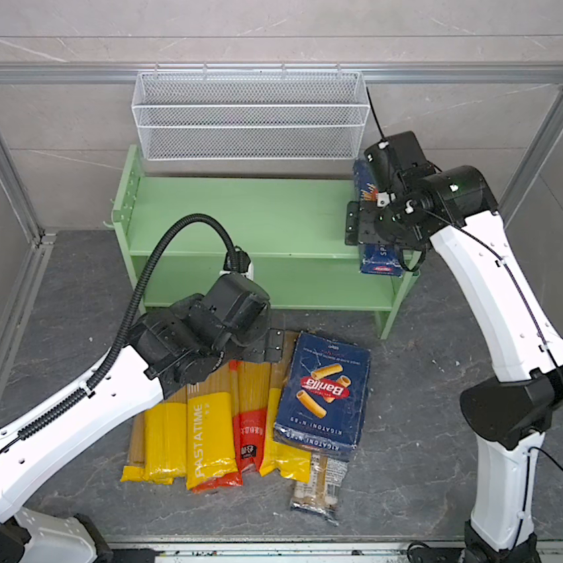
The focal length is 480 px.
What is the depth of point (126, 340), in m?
0.495
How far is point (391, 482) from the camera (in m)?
0.846
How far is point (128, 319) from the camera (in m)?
0.494
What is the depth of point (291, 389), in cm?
85.5
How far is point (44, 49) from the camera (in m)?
0.912
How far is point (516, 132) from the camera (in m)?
1.047
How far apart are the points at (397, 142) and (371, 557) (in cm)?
64.7
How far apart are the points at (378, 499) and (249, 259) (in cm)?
48.9
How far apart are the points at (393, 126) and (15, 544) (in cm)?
98.0
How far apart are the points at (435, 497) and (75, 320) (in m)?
0.785
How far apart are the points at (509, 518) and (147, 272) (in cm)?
54.8
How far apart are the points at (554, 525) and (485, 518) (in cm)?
26.6
